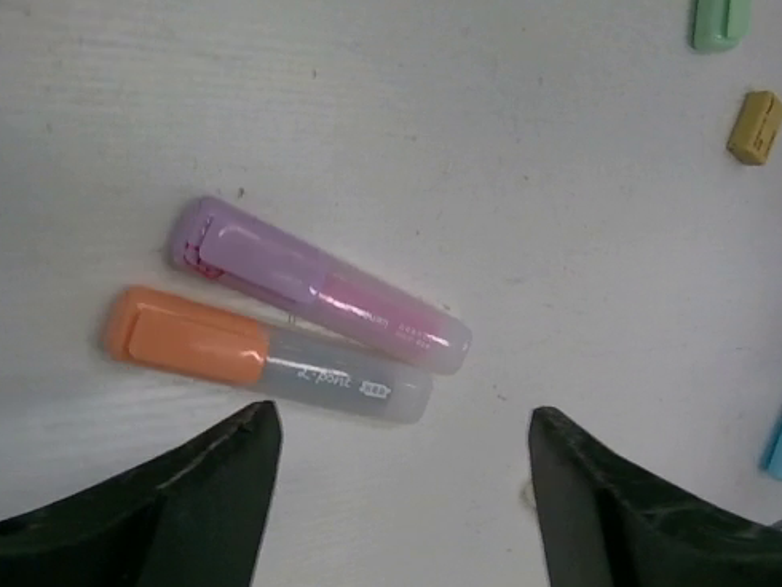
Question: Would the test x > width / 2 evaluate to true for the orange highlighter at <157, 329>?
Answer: No.

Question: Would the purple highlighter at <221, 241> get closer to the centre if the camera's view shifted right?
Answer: No.

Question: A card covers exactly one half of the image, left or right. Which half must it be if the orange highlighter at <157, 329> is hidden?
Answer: Left.

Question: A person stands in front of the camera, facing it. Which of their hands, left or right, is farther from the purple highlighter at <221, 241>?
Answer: Left.

